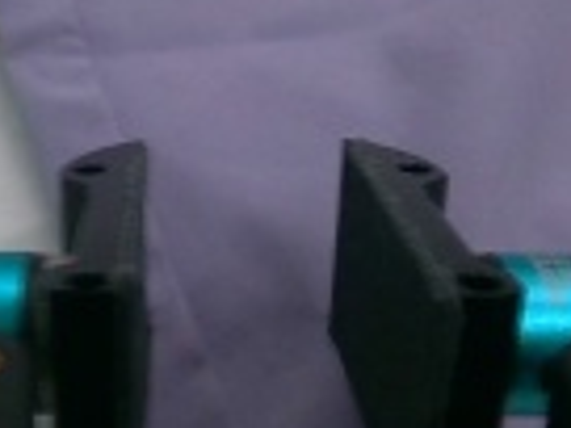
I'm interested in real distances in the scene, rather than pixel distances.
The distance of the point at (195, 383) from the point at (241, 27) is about 0.056 m.
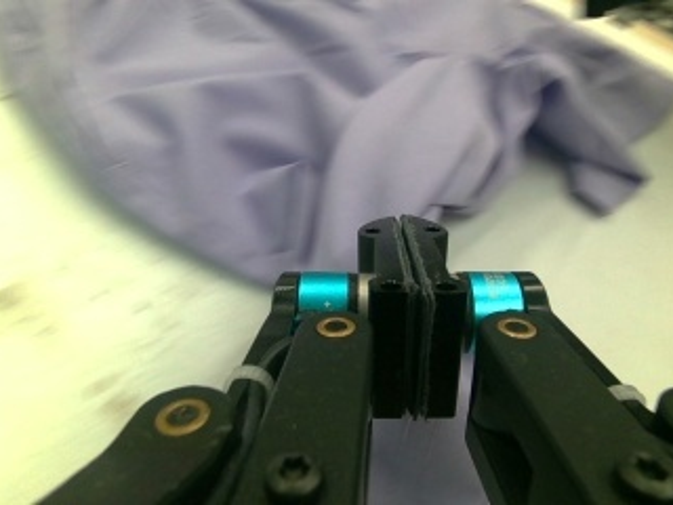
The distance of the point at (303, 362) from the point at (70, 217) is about 0.133 m.
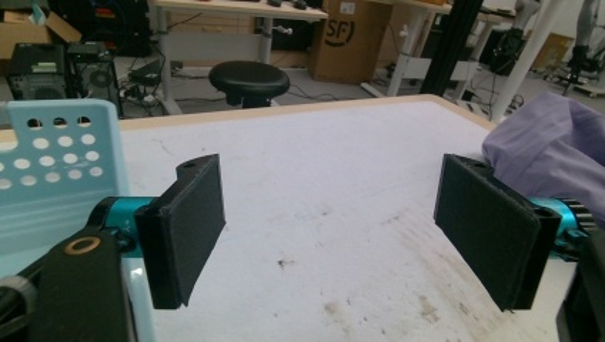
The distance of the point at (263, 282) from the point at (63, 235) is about 0.157 m.
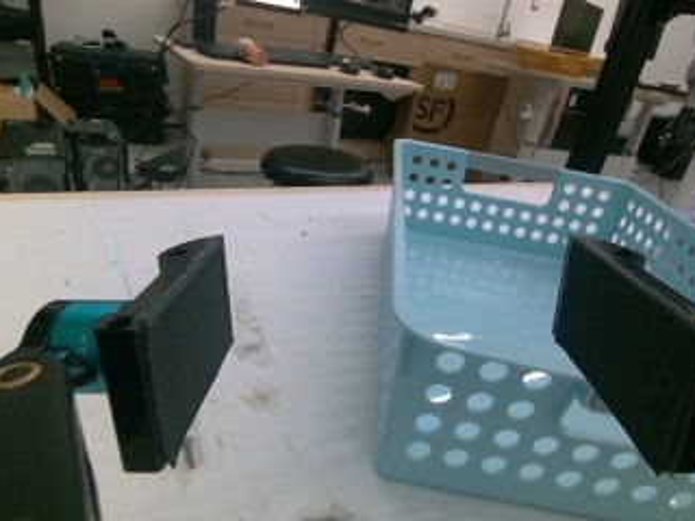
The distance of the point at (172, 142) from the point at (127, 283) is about 2.691 m.
